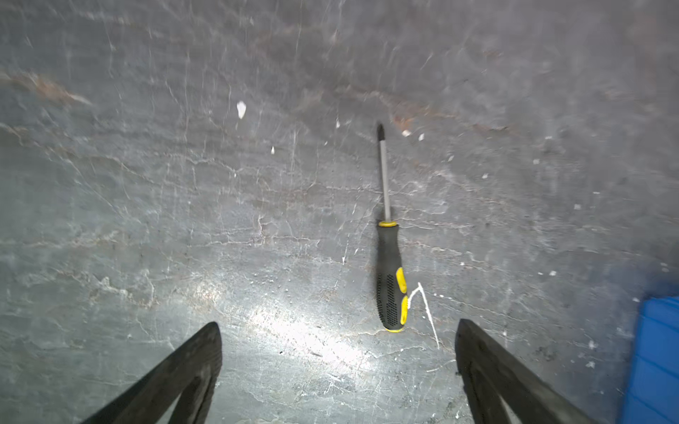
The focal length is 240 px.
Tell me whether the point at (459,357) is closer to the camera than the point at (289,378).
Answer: Yes.
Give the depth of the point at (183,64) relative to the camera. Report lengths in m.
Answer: 0.160
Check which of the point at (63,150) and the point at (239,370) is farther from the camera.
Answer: point at (239,370)
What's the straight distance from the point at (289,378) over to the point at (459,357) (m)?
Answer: 0.166
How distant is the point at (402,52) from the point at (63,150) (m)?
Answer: 0.244
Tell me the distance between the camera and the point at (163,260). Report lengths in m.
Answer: 0.171
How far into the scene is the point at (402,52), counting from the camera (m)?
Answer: 0.188
